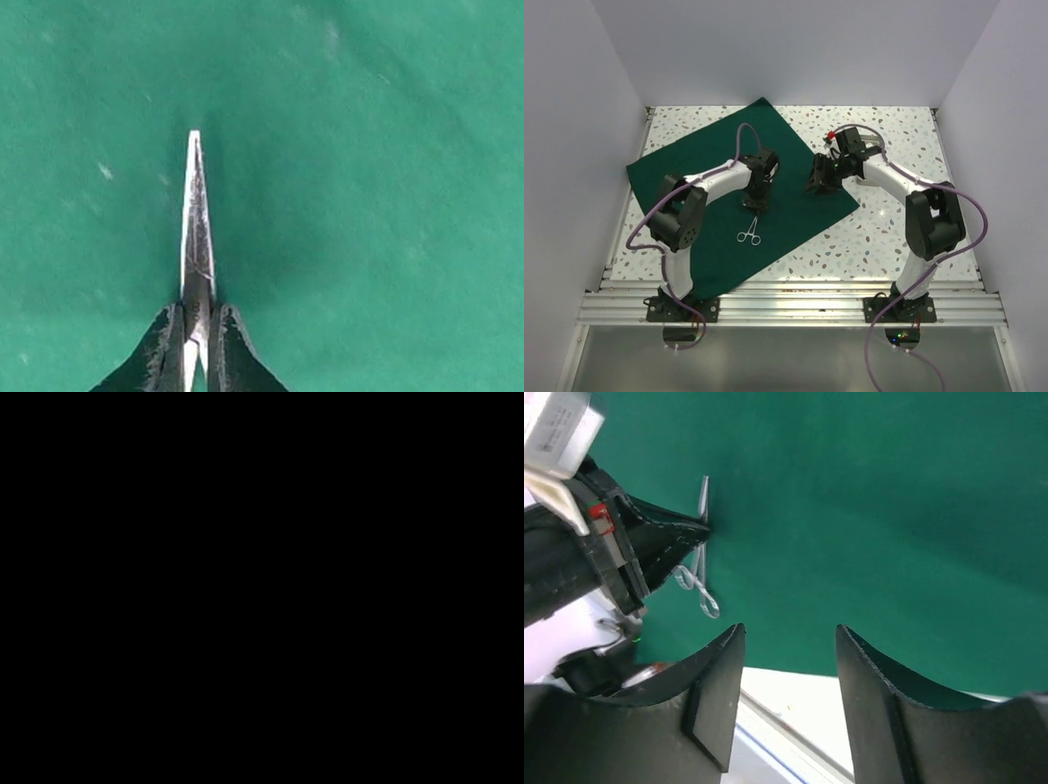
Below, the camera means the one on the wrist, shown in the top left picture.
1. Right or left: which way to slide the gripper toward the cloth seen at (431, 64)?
right
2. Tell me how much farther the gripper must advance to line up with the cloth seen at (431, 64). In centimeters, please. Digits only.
1.8
